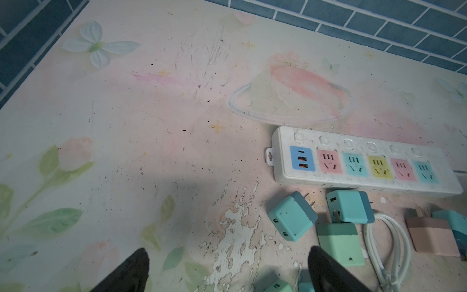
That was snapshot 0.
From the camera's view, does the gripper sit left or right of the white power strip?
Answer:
Left
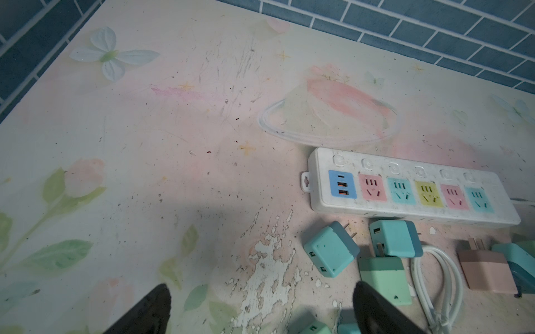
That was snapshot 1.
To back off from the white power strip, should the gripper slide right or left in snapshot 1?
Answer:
Left
